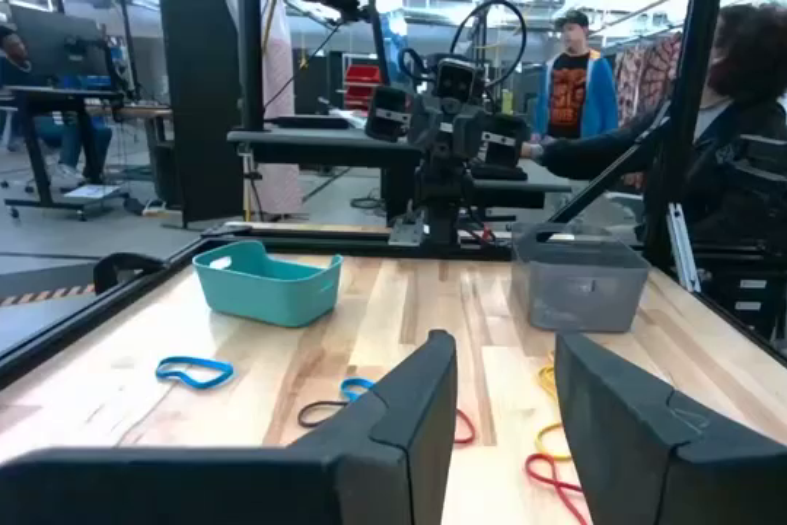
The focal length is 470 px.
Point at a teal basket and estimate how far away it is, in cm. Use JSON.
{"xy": [271, 290], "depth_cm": 49.0}
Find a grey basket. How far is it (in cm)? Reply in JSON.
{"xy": [579, 277], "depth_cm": 51.5}
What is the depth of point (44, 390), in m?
0.386
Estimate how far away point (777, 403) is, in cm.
42.7
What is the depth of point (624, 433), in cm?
7.0
